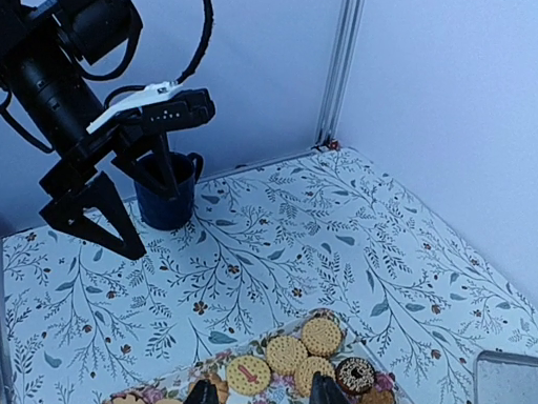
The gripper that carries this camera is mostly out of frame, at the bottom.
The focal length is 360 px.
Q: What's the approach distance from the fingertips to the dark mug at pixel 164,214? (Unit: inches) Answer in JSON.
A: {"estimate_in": 15.0}
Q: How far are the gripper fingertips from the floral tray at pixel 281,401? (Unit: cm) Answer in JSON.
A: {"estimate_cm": 28.7}
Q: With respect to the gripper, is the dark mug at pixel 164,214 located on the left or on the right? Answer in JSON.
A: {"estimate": "left"}
